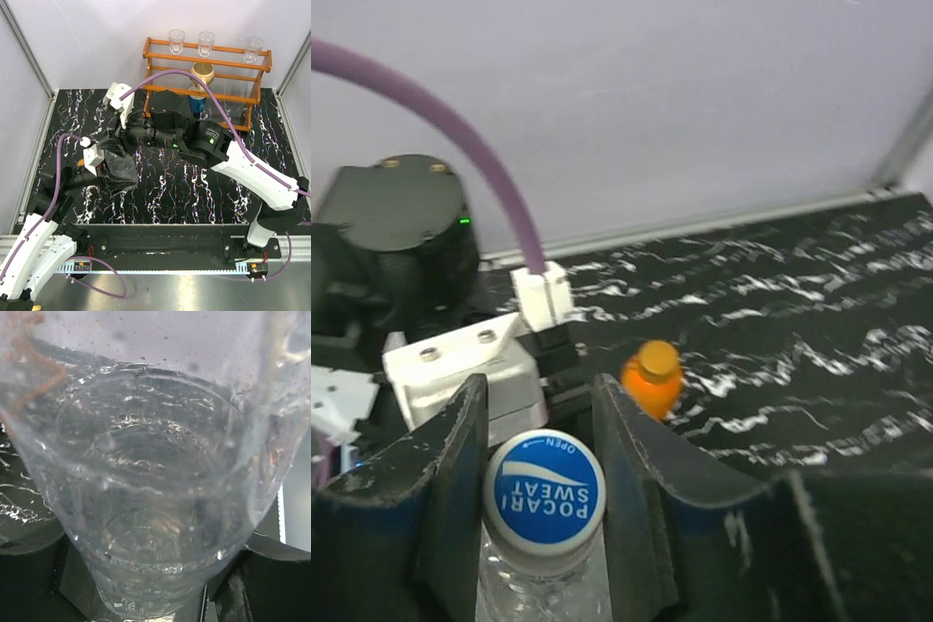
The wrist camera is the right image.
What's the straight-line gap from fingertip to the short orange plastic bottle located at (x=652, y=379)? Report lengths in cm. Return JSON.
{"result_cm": 38.7}
